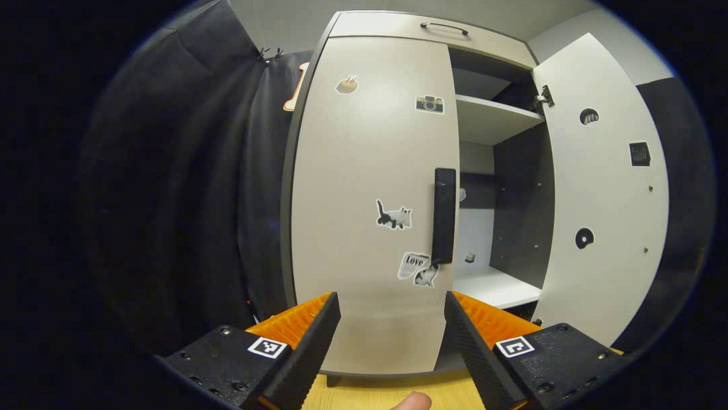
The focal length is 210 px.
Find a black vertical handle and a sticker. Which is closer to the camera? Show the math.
Black vertical handle: pixel (444, 175), depth ≈ 26.7 cm
Sticker: pixel (394, 220), depth ≈ 29.6 cm
Compare the depths: 26.7 < 29.6
Closer to the camera: black vertical handle
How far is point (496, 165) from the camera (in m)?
0.579
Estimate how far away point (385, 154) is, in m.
0.296
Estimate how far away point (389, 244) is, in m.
0.295
